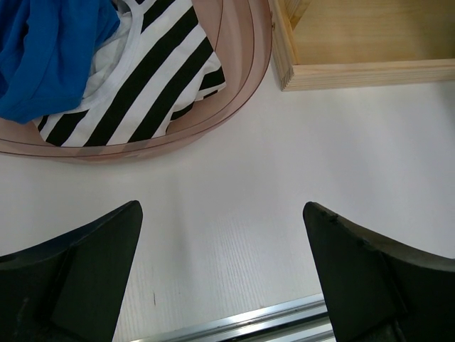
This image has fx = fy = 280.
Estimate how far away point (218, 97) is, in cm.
39.2
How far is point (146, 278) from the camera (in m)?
0.351
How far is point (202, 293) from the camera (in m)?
0.358
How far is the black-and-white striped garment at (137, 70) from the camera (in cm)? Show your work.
Physical span ~ 23.8 cm
Edge pixels: (48, 142), (198, 22)
Span in the image = sqrt((198 - 48)**2 + (142 - 22)**2) = 192 px
Depth = focal length * physical span / span in the image = 280 * 23.8 / 192 = 34.7 cm
